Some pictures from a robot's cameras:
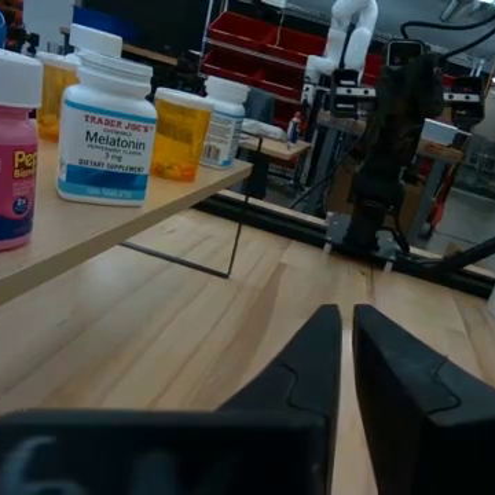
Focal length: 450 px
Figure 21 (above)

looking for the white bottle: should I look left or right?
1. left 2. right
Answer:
1
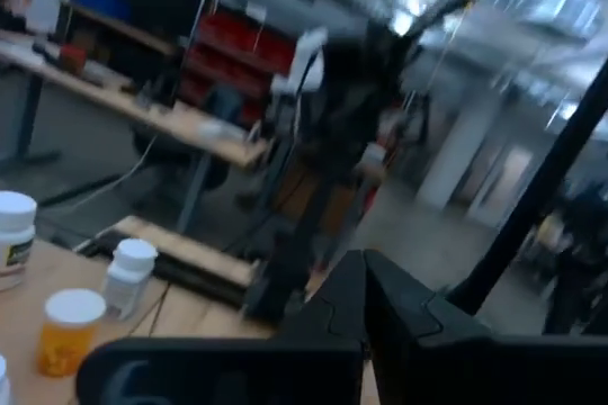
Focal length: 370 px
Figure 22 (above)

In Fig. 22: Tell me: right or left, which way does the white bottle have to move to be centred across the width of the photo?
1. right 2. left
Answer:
1
